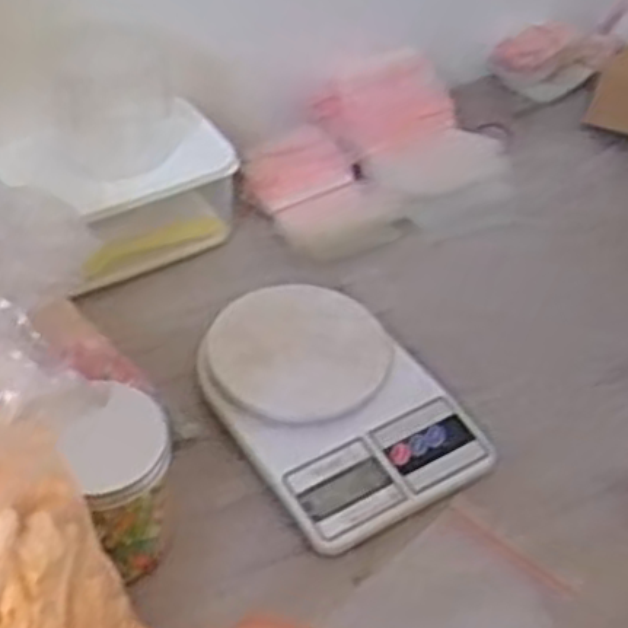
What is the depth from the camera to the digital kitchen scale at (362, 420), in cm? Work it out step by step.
Opposite edges: (247, 292), (412, 515)
Physical size parallel to the image plane: about 20.3 cm
Size in pixels = sqrt((412 - 247)^2 + (515 - 292)^2) = 277 px
Focal length: about 1010 px
Distance = focal length * physical size / size in pixels = 1010 * 20.3 / 277 = 74.0 cm
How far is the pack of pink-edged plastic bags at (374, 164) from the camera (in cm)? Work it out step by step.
Opposite edges: (280, 235), (447, 88)
Physical size parallel to the image plane: about 20.3 cm
Size in pixels = sqrt((447 - 280)^2 + (235 - 88)^2) = 222 px
Distance = focal length * physical size / size in pixels = 1010 * 20.3 / 222 = 92.4 cm
